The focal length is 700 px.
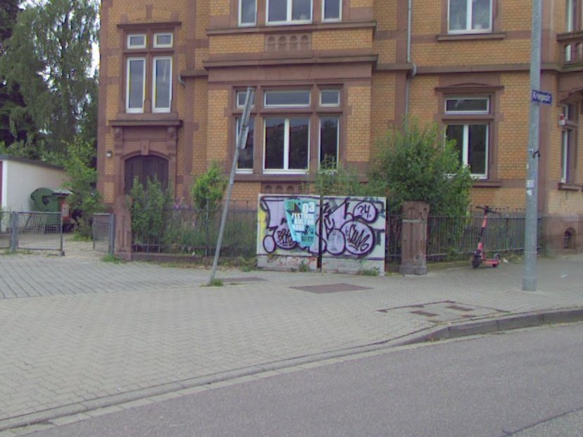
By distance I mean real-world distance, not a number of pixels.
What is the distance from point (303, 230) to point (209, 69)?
667 cm

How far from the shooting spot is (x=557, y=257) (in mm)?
18601

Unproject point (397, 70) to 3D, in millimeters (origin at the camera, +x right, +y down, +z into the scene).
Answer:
(2643, -3728, 19125)

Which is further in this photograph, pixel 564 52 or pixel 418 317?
pixel 564 52

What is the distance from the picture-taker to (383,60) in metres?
19.0

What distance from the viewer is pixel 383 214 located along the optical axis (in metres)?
13.4

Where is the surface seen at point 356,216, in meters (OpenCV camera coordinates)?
(1.14, -0.04, 13.41)

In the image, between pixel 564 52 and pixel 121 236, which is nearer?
pixel 121 236

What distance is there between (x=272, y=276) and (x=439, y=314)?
3788 millimetres

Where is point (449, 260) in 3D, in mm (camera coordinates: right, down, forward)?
(3084, 793, 15202)

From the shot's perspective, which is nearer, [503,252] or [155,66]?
[503,252]

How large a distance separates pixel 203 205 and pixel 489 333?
23.9 feet

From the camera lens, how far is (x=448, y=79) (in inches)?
797

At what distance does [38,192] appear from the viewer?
21.7 meters

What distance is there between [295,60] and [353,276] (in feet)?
23.7

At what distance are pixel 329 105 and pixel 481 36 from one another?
4.46 m

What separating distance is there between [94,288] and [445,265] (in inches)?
295

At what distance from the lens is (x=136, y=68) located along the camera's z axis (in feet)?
75.0

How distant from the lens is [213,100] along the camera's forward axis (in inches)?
722

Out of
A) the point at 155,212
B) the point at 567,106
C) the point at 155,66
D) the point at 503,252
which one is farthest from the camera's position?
the point at 155,66

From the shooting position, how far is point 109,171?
2040cm

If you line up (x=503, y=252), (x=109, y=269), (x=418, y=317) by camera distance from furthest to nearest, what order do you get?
(x=503, y=252) → (x=109, y=269) → (x=418, y=317)

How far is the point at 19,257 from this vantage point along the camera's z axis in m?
13.8
